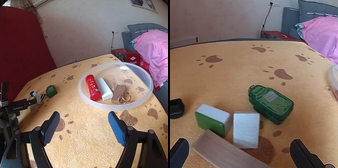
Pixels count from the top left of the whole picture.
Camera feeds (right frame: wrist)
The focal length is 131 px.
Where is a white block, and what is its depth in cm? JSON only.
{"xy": [246, 128], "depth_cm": 14.8}
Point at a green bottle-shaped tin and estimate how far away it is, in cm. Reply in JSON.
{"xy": [270, 104], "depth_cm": 17.6}
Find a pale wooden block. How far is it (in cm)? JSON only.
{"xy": [234, 162], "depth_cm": 12.3}
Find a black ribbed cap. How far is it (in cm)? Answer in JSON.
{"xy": [173, 108], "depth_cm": 16.3}
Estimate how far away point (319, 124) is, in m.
0.175
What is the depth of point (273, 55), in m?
0.337
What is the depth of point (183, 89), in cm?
22.2
